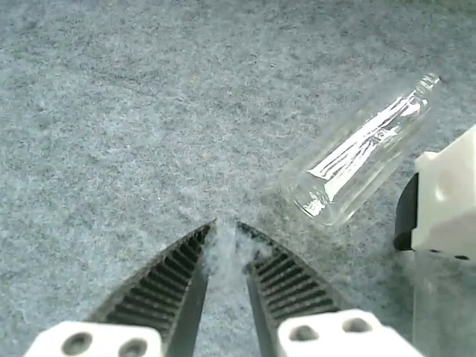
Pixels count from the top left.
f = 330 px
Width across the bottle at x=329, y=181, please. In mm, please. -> 42 mm
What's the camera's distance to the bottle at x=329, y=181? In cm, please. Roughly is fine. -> 20 cm
